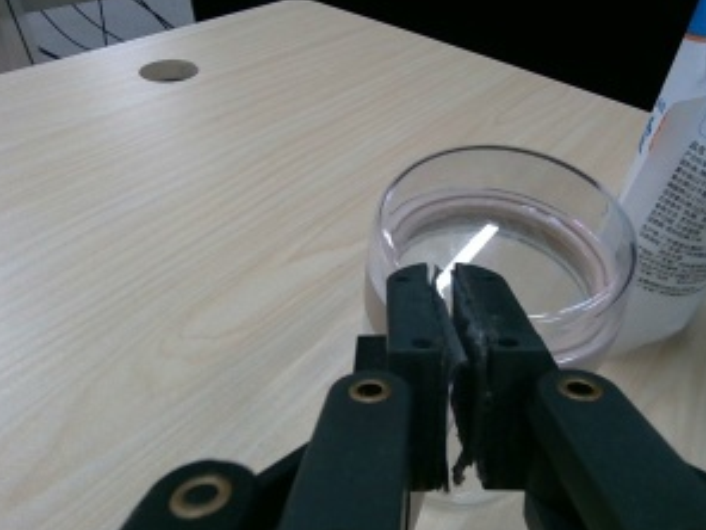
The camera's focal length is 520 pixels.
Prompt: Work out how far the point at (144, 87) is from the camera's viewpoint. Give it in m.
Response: 0.450 meters.

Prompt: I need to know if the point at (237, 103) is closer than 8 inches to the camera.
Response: No.

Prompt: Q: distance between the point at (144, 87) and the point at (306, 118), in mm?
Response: 143 millimeters.

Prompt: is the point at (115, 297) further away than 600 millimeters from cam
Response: No.

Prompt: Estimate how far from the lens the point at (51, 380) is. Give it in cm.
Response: 23.4 centimeters.

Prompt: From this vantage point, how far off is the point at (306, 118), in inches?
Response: 16.6 inches.

